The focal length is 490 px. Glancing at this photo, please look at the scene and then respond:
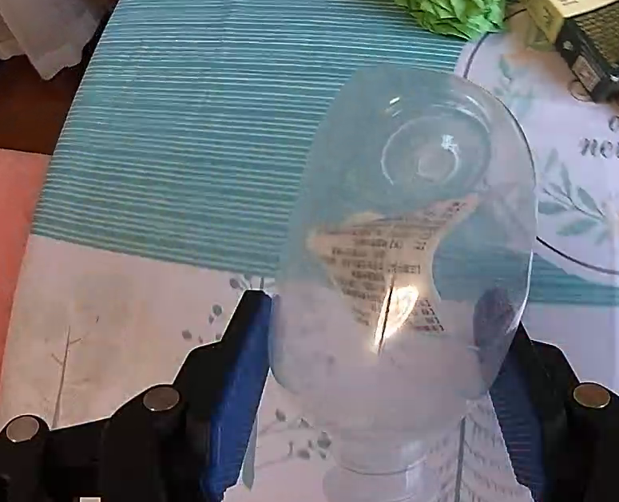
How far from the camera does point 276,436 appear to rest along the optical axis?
228 millimetres

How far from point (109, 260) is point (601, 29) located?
12.50 inches

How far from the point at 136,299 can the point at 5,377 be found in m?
0.110

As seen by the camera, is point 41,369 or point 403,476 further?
point 41,369

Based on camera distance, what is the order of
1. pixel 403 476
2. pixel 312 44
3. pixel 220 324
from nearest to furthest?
1. pixel 403 476
2. pixel 220 324
3. pixel 312 44

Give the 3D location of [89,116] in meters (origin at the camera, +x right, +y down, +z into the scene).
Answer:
(-0.150, -0.084, 0.295)

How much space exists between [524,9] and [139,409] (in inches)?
12.64

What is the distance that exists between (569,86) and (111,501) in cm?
30.0

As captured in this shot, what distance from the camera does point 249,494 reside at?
221 mm

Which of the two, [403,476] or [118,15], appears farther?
[118,15]

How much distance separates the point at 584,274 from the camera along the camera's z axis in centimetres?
22.4

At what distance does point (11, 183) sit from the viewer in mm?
441

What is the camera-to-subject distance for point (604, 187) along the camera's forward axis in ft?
0.768

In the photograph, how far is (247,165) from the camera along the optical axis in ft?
0.882

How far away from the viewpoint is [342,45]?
28.3cm

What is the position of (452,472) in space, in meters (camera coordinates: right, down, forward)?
(0.064, 0.108, 0.211)

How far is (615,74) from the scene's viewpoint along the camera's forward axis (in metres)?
0.219

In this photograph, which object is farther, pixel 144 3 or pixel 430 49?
pixel 144 3

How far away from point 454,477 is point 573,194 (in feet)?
0.527

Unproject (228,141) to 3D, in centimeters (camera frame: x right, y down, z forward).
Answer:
(-4.8, -6.2, 27.5)

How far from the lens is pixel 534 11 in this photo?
255 mm

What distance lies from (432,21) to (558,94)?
0.293 ft

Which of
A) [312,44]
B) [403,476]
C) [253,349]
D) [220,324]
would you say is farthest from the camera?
[312,44]
